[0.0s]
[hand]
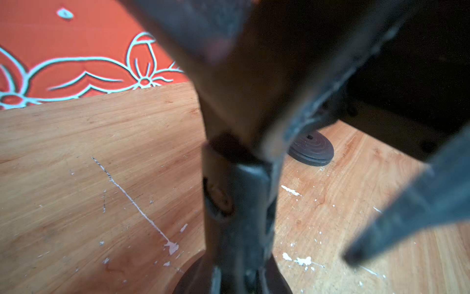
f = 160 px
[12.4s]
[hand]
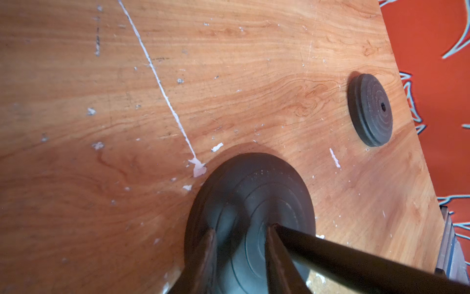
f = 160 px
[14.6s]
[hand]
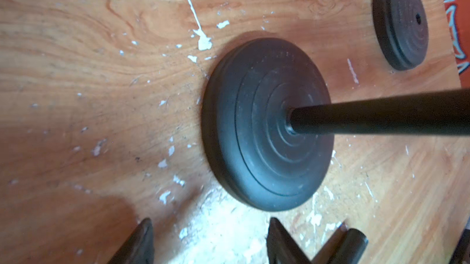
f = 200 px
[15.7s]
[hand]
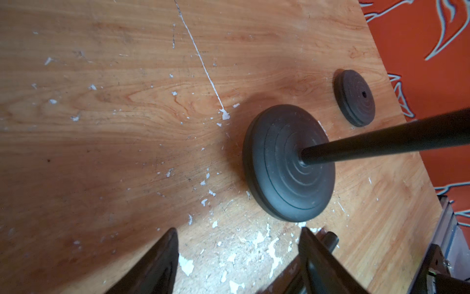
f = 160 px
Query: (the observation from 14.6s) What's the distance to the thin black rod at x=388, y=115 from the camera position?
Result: around 7.8 cm
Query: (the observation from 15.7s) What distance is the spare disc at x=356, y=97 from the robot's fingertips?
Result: around 33.0 cm
